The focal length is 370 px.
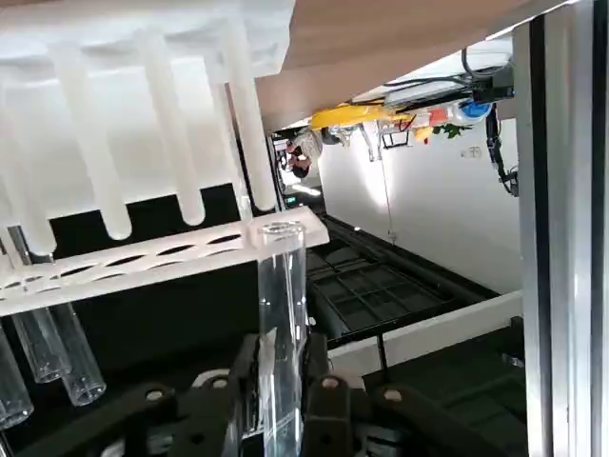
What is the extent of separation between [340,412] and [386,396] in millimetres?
17

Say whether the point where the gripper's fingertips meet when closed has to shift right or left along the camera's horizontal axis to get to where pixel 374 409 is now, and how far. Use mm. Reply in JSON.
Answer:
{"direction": "right", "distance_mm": 27}

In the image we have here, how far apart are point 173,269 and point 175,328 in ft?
4.45

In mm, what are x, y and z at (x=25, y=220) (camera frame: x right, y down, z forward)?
(-105, -5, 137)

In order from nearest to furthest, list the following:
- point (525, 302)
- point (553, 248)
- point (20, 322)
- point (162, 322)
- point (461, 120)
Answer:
point (20, 322), point (553, 248), point (525, 302), point (461, 120), point (162, 322)

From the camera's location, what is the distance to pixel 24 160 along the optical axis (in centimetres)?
16.8

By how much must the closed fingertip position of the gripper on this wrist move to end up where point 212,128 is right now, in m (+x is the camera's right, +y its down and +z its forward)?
(-0.037, -0.102, 0.023)

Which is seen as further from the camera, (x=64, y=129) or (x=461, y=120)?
(x=461, y=120)

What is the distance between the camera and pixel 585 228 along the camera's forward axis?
0.713 ft

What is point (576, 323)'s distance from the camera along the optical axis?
0.23m

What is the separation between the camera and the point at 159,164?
0.588 ft

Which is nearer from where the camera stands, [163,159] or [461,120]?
[163,159]

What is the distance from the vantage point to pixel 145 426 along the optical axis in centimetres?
9.5

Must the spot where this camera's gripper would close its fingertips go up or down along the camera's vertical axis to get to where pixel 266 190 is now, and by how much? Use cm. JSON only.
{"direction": "up", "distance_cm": 6.7}

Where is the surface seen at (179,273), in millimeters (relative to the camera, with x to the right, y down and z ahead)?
(-54, 17, 157)

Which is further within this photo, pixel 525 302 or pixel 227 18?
pixel 525 302

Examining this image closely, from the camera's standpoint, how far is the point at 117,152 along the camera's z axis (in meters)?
0.17

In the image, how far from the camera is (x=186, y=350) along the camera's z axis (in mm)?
1413

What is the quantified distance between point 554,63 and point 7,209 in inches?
11.58

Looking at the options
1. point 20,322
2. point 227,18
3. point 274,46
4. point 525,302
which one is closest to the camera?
point 227,18

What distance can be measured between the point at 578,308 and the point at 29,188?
0.978ft

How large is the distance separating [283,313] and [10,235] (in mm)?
158

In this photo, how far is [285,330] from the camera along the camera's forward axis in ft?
0.46

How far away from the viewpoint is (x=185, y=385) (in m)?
1.43

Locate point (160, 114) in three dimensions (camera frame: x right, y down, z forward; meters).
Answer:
(-0.054, -0.044, 0.136)

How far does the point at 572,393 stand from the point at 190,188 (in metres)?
0.28

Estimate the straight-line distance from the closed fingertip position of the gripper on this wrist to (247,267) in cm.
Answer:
129.0
